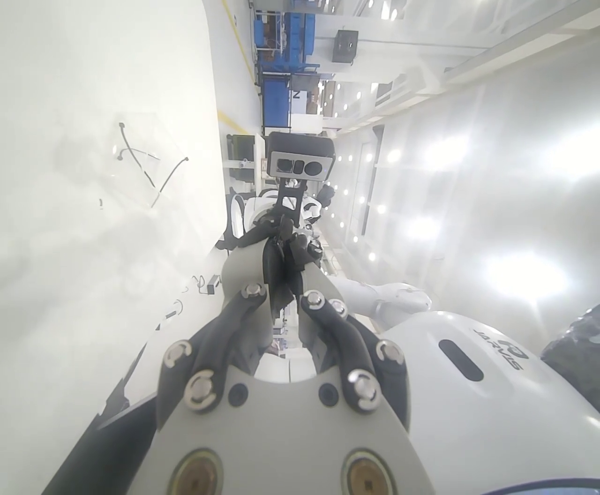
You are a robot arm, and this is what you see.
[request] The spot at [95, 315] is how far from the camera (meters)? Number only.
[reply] 0.23
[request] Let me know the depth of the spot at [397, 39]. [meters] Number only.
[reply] 4.18
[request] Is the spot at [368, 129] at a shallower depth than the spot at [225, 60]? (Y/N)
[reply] N
